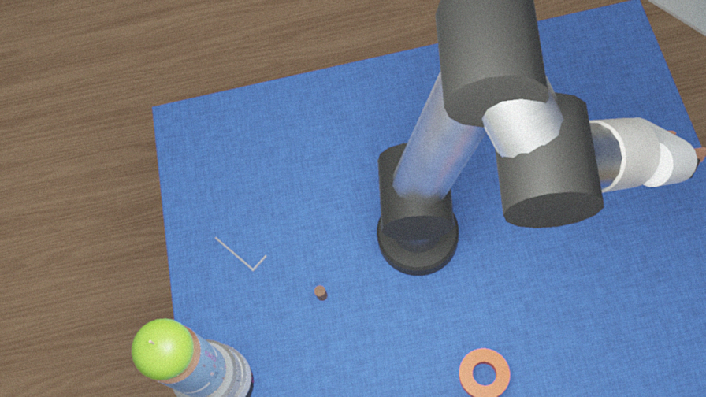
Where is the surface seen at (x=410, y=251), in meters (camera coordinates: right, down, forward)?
(0.080, 0.074, 1.065)

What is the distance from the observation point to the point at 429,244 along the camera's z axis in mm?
1046

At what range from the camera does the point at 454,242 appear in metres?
1.066

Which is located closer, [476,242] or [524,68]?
[524,68]

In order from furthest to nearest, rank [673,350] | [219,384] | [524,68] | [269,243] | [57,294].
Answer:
[57,294], [269,243], [673,350], [219,384], [524,68]

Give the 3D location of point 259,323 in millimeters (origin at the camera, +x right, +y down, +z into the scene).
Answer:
(-132, 176, 1086)

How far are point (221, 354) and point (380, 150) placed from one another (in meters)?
0.396

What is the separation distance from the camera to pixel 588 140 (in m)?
0.676

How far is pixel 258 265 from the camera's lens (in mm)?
1116

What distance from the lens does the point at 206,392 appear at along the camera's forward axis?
927 millimetres

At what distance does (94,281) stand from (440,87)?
5.051 ft

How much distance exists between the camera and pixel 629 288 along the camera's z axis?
1053mm

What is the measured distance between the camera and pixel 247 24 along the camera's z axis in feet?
7.449

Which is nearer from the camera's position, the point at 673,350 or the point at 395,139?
the point at 673,350

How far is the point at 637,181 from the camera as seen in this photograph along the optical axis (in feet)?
2.476

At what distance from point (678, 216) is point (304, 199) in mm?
535

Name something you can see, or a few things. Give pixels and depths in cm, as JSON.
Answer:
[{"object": "cap", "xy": [321, 293], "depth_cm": 106.6}, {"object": "hex key", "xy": [239, 257], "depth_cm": 112.2}]

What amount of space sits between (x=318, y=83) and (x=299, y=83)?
0.032 m
